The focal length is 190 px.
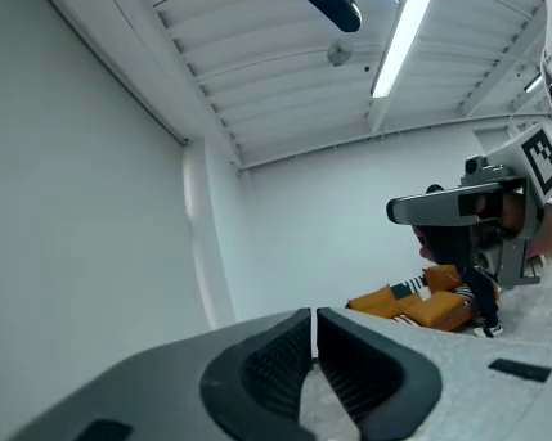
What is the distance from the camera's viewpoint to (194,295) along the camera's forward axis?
4.413 feet

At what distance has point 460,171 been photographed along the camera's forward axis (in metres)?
2.219

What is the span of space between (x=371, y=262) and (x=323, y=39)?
8.210 feet

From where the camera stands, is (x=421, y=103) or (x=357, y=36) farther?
(x=421, y=103)

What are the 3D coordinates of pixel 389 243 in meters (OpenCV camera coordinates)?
(1.473, 0.319, 2.265)

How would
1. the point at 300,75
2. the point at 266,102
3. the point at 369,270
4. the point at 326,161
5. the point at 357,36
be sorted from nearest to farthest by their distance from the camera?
the point at 357,36 → the point at 300,75 → the point at 266,102 → the point at 369,270 → the point at 326,161

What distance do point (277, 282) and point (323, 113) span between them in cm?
222.9

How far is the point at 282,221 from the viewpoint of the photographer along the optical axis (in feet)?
8.395

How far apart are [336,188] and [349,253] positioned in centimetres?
90.4

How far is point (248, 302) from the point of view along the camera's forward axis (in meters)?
1.716

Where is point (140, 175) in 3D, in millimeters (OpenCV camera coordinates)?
(-856, -271, 1117)

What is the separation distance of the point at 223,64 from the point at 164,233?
1.414m

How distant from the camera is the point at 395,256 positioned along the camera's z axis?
2.221 m

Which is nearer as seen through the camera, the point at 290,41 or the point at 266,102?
the point at 290,41

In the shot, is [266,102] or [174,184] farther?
[266,102]

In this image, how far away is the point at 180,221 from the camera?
4.767 ft

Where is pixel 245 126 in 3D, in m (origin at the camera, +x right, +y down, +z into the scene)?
(-0.394, -1.119, 2.206)

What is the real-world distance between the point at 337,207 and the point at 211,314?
191.0 centimetres

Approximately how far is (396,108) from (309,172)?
162.8 centimetres

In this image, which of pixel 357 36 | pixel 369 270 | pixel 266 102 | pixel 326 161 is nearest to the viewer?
pixel 357 36

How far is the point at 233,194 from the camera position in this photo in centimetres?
226.8

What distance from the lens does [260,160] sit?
2.647m

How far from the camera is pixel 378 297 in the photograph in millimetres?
2017
